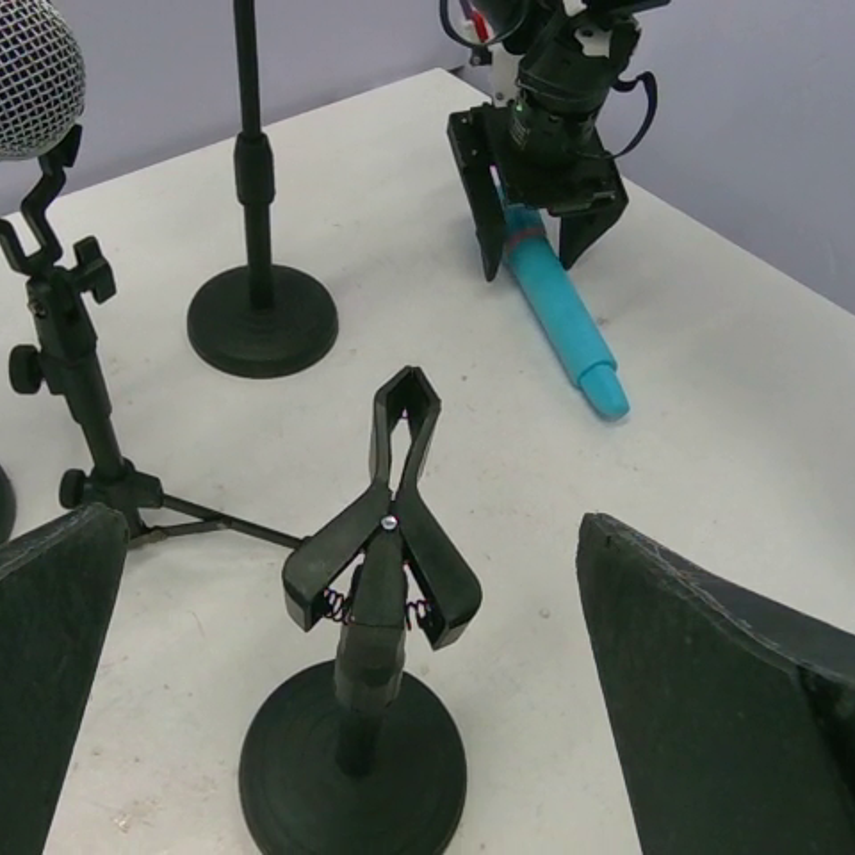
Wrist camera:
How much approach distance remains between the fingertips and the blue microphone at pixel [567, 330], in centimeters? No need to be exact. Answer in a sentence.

In the pointing direction, the distance still to close between the jaws and the blue microphone at pixel [567, 330] is 33 centimeters.

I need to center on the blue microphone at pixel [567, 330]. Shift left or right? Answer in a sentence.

The lateral correction needed for the blue microphone at pixel [567, 330] is to the right.

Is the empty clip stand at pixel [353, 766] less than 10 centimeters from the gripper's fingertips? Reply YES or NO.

NO.

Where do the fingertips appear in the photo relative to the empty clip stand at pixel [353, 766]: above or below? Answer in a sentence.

In the photo, the fingertips are above the empty clip stand at pixel [353, 766].

